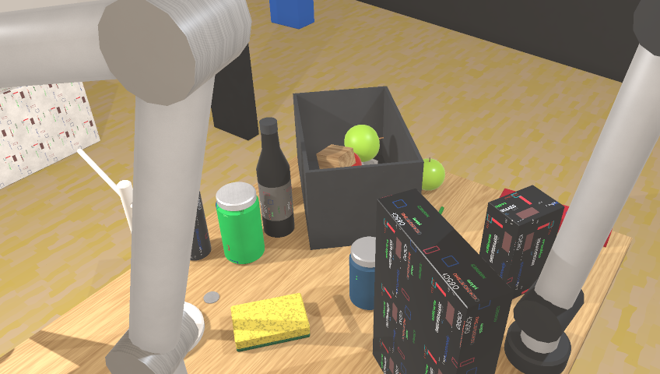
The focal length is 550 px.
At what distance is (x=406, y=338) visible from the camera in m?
0.673

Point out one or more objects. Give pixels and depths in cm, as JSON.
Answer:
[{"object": "coin", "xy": [211, 297], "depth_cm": 91.8}, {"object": "sponge", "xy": [269, 322], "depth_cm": 84.1}, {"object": "jar", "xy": [240, 222], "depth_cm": 92.1}, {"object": "bottle", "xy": [274, 183], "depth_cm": 96.8}]

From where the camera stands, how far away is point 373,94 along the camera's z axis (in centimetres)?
117.1

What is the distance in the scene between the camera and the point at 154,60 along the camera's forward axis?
35.0 cm

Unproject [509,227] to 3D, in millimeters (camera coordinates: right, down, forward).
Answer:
(265, 60, 815)

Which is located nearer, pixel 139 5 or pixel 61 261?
pixel 139 5

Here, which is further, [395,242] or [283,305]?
[283,305]

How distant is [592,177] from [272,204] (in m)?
0.557

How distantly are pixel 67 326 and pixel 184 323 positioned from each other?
1.170 feet

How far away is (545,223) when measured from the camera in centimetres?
82.5

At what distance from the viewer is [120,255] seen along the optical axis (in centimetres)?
191.4

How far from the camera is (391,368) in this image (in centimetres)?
75.5

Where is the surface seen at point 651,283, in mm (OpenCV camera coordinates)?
(1012, 303, 1742)

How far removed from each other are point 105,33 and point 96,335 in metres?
0.645

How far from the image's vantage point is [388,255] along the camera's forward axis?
660 millimetres

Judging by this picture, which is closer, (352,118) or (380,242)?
(380,242)

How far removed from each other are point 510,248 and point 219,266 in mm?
493

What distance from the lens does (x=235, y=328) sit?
0.833 m
